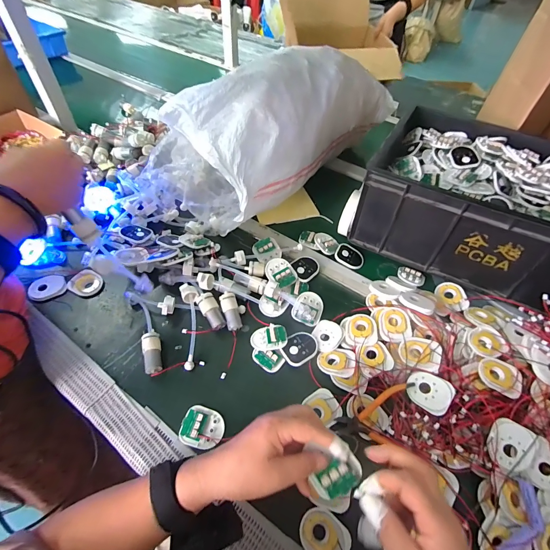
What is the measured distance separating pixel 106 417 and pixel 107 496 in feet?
0.493

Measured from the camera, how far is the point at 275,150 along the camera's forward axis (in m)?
0.585

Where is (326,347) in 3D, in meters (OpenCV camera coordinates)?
(0.082, 0.116, 0.492)

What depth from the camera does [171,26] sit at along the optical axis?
1501 millimetres

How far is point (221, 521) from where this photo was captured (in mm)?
310

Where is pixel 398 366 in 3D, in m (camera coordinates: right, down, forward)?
(0.185, 0.136, 0.464)

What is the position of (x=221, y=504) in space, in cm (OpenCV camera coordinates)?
(-5.5, 23.2, 31.4)

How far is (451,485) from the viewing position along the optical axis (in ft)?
1.276

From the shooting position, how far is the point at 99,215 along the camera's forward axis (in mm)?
642

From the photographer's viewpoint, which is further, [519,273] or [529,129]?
[529,129]

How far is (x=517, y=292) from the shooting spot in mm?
527

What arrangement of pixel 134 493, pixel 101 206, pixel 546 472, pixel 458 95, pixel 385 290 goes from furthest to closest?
pixel 458 95
pixel 101 206
pixel 385 290
pixel 546 472
pixel 134 493

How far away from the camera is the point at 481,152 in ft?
2.017

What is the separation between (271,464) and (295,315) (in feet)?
0.880

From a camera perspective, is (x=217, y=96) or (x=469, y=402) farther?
(x=217, y=96)

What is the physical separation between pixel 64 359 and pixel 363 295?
50.0 centimetres

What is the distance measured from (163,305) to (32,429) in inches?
10.11

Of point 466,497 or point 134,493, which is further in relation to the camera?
point 466,497

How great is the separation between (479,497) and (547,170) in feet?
1.886

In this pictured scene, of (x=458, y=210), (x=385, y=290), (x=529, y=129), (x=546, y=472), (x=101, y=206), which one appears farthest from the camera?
(x=529, y=129)

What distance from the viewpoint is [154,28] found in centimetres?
147.9

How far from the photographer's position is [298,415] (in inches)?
12.59

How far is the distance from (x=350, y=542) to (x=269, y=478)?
184 mm
